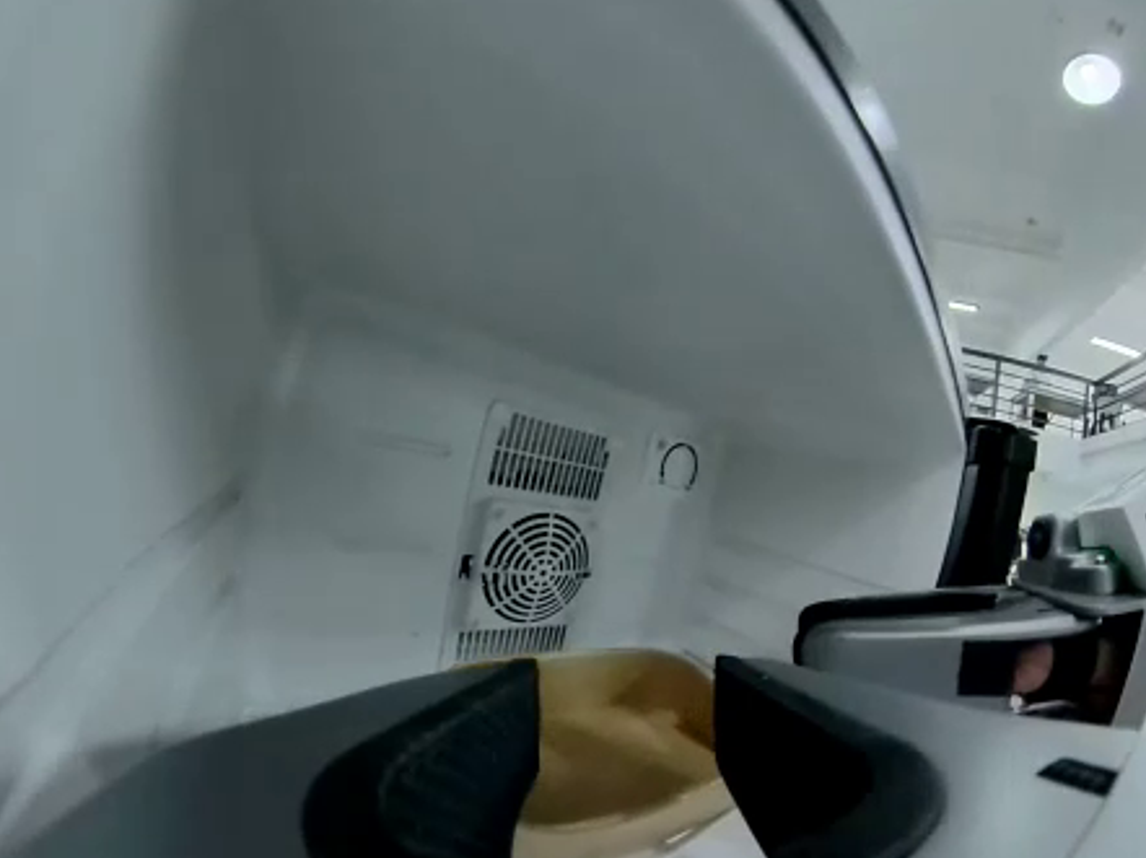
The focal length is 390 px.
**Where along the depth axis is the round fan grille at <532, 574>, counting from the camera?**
Maybe 25.2 centimeters.

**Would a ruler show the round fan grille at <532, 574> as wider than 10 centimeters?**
No

